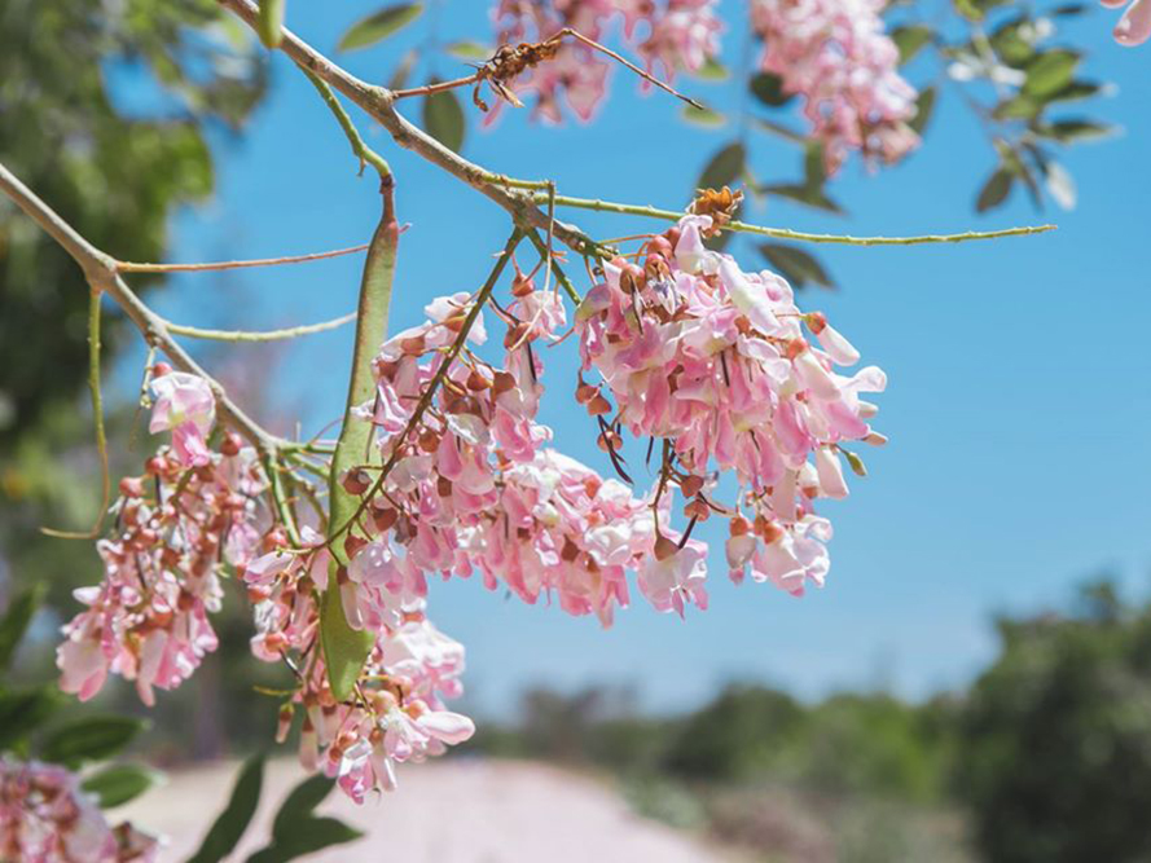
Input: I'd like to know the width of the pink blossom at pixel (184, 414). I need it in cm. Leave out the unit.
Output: 1.7
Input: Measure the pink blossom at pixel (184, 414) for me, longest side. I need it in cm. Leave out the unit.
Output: 2.5
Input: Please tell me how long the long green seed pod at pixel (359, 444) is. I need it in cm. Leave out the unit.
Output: 11.4
